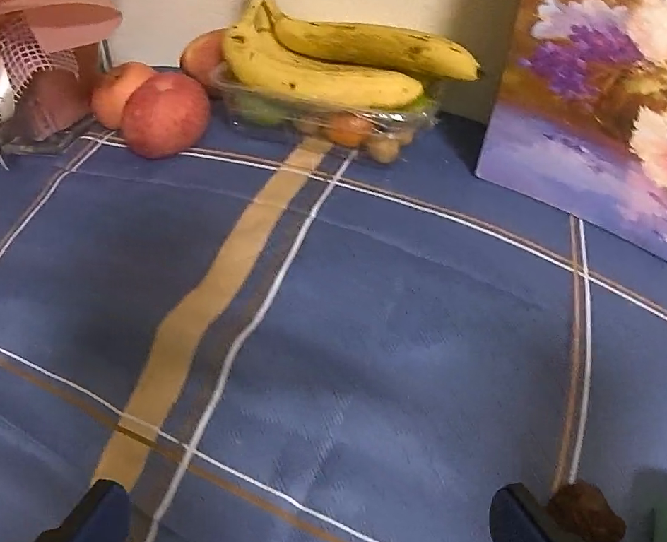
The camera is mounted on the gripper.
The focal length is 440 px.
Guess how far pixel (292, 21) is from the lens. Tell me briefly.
From the viewpoint of this photo, pixel (292, 21) is 32.5 cm away.
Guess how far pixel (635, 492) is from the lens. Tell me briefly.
From the viewpoint of this photo, pixel (635, 492) is 18.2 cm away.
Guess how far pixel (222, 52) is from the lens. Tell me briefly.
From the viewpoint of this photo, pixel (222, 52) is 32.4 cm away.
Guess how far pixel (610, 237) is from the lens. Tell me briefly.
From the viewpoint of this photo, pixel (610, 237) is 31.1 cm away.
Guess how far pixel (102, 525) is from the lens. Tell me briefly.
From the viewpoint of this photo, pixel (102, 525) is 7.3 cm away.
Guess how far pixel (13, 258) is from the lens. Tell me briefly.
From the viewpoint of this photo, pixel (13, 258) is 26.5 cm away.
